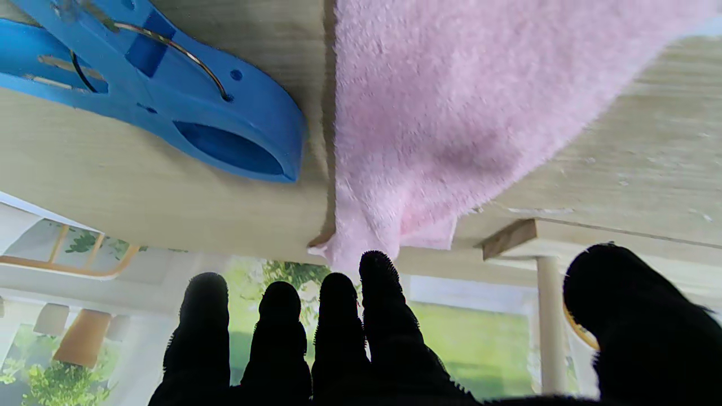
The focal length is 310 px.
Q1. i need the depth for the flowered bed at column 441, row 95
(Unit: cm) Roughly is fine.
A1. Flowered bed not found

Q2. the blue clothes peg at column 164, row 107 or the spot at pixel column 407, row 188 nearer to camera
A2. blue clothes peg at column 164, row 107

